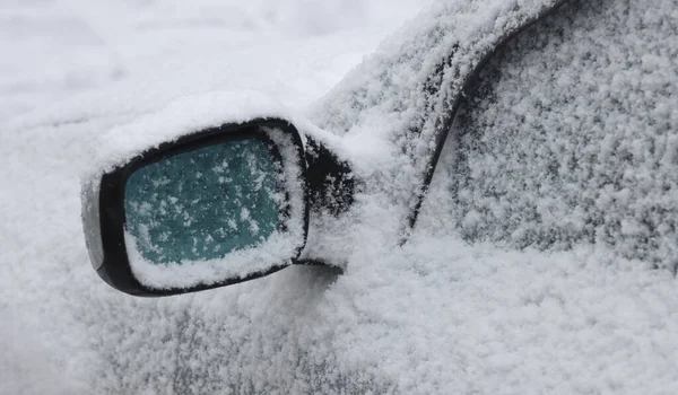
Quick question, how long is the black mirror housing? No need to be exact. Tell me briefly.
I'd say 225mm.
